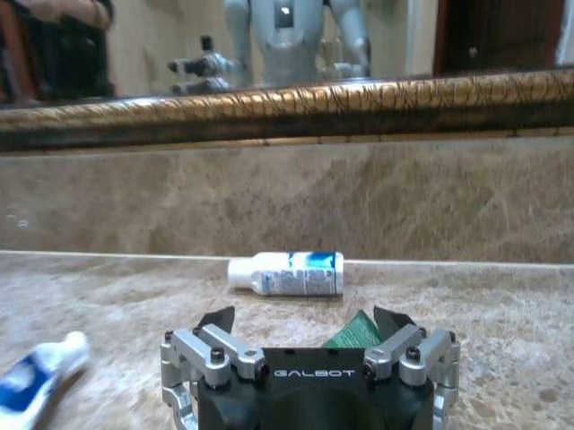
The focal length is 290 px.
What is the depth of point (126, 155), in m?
0.424
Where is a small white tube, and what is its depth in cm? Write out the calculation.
Position in the image: (287, 272)
Edges: (227, 274), (343, 274)
Apparent size = 343 − 227 = 116 px
Actual size ≈ 14.1 cm
Distance = focal length × actual size / apparent size = 290 × 14.1 / 116 = 35.2 cm
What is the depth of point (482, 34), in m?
1.182
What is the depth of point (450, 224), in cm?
37.6
